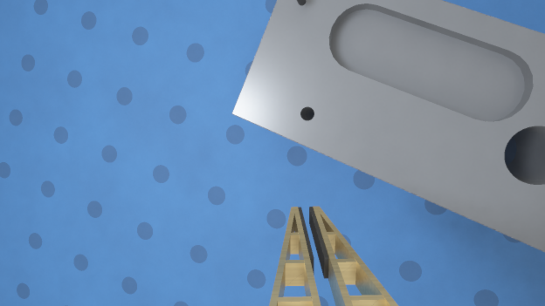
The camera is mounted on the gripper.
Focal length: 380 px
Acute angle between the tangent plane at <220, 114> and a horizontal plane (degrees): 0
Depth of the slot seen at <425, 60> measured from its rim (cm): 1.1
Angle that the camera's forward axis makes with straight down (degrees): 14
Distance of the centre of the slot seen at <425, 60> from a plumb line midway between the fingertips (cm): 8.9
